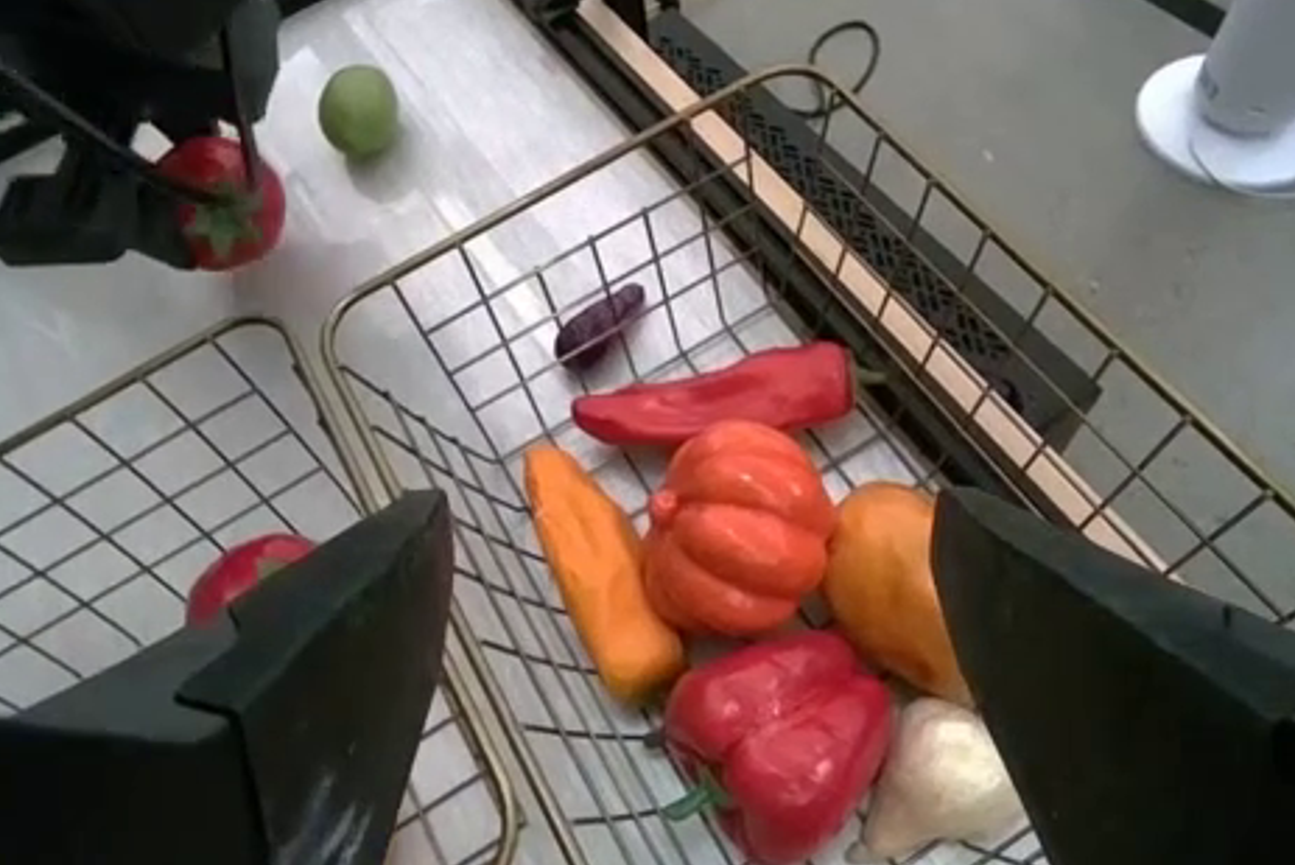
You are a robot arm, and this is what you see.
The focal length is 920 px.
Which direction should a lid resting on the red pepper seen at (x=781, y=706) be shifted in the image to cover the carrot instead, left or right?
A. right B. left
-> B
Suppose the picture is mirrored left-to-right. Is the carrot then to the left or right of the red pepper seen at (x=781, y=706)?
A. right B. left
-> A
